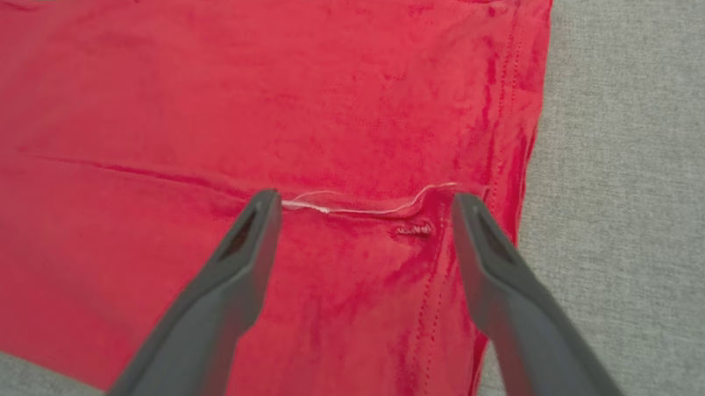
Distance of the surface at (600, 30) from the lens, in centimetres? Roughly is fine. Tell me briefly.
From the lens, the surface at (600, 30) is about 21 centimetres away.
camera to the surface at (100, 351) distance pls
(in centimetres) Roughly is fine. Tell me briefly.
From the viewpoint of this photo, the surface at (100, 351) is 17 centimetres away.
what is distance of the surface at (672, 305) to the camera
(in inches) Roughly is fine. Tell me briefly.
Seen from the camera, the surface at (672, 305) lies at a depth of 6 inches.
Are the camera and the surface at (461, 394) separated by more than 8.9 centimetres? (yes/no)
Yes.
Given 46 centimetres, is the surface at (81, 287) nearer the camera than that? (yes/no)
Yes.
